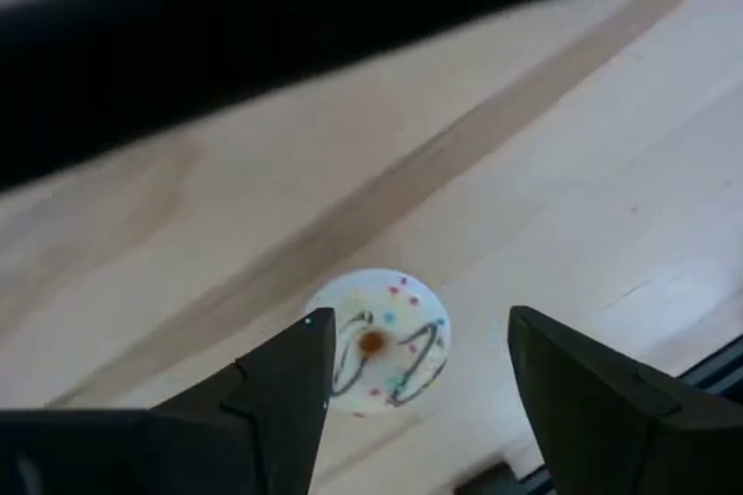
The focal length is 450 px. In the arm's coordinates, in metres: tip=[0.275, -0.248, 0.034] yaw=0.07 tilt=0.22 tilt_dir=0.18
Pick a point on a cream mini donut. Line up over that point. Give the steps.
Cream mini donut: at (380, 359)
Where the gripper would land: (394, 281)
Gap right in the picture ≈ -0.005 m
Gap up in the picture ≈ -0.027 m
Picture right, in the arm's axes = (cos(yaw), sin(yaw)) = (cos(0.07), sin(0.07)) = (0.998, 0.070)
Picture up, in the arm's axes = (-sin(yaw), cos(yaw)) = (-0.070, 0.998)
Move = gap right * picture right + gap up * picture up = -0.005 * (0.998, 0.070) + (-0.027) * (-0.070, 0.998) = (-0.003, -0.027) m
Target = tip + move = (0.275, -0.248) + (-0.003, -0.027) = (0.272, -0.275) m
Distance to move = sqrt((-0.003)^2 + (-0.027)^2) = 0.027 m
Lined up already (within 0.02 m)? 0.027 >= 0.02, so no
